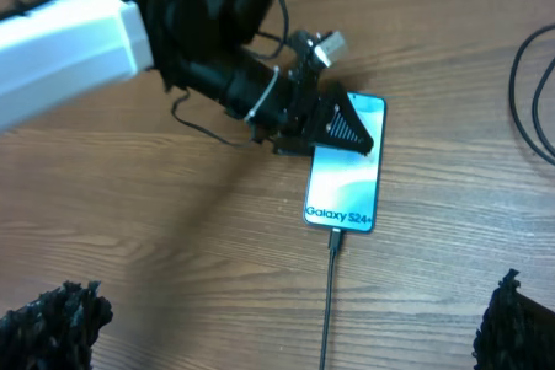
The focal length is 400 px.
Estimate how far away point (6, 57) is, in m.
0.226
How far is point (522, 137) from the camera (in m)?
0.401
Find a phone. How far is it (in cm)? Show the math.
Position in the image: (340, 207)
Edges: (314, 155), (379, 166)
Apparent size = sqrt((379 - 314)^2 + (166 - 155)^2) = 66 px
Real size ≈ 7.6 cm
Distance from the camera = focal length * real size / apparent size = 400 * 7.6 / 66 = 46.1 cm
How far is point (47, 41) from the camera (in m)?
0.240
